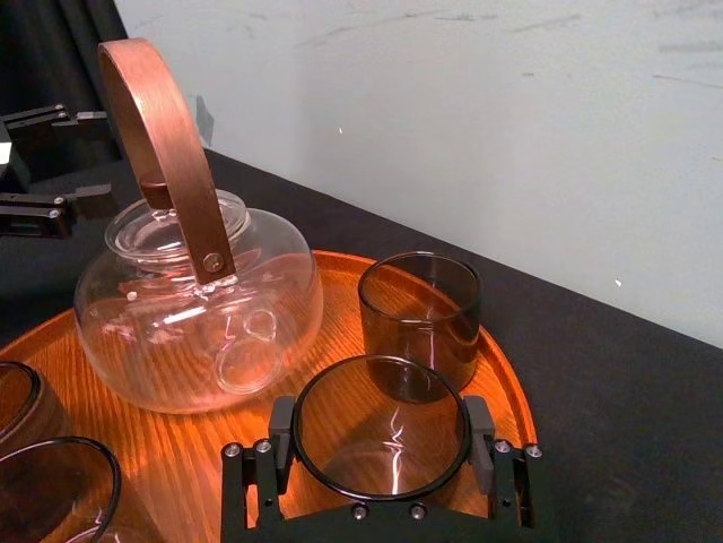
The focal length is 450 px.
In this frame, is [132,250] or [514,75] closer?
[132,250]

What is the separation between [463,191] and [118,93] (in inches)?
10.61

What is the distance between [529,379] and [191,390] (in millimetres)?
192

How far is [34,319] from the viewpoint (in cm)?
36.0

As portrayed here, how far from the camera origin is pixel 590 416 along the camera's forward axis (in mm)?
238

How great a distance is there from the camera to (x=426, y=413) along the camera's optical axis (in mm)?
188

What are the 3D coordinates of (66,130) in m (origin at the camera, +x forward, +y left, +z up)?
(0.307, 0.208, 0.103)

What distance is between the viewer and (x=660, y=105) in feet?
0.837

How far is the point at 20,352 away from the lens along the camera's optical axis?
1.003 ft

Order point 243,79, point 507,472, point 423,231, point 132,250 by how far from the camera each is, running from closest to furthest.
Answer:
1. point 507,472
2. point 132,250
3. point 423,231
4. point 243,79

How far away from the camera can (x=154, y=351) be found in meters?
0.226

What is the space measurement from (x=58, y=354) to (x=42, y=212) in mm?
119

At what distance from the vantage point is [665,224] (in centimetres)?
27.9

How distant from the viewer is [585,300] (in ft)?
1.065

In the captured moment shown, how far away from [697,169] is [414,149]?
0.737ft

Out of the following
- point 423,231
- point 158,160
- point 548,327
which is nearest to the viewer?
point 158,160

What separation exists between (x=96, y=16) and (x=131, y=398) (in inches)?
33.66

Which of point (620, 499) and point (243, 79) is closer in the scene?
point (620, 499)

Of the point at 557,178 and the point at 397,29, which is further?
the point at 397,29

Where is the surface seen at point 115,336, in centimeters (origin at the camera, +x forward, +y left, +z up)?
(23.1, 13.0, -3.0)

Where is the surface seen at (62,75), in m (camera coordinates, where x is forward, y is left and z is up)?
(0.814, 0.556, 0.375)

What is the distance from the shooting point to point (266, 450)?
0.494 feet

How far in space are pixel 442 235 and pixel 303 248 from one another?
195mm
